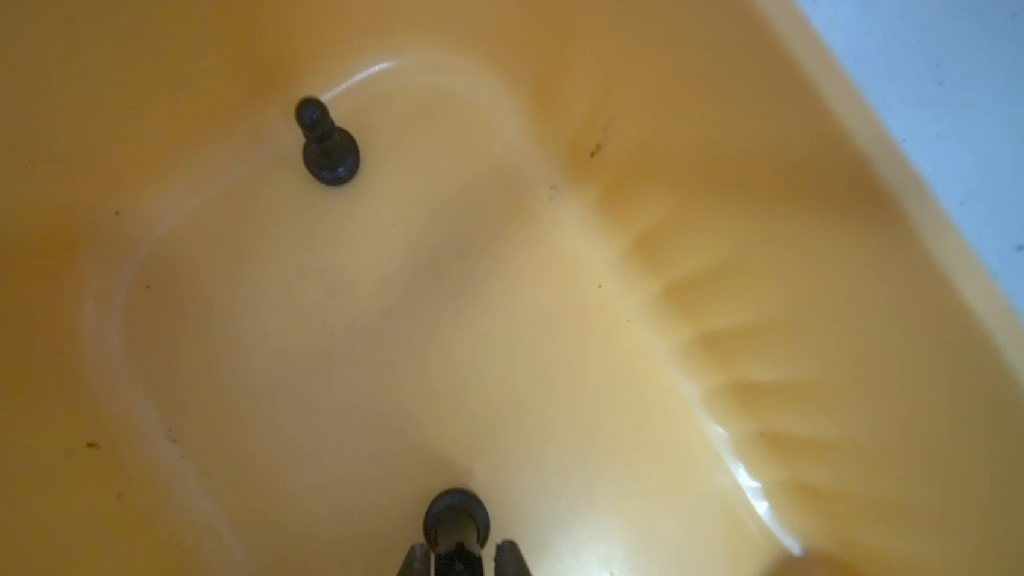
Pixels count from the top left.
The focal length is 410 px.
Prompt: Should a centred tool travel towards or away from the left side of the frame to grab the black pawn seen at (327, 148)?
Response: Towards

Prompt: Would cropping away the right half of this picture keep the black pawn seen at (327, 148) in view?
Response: Yes

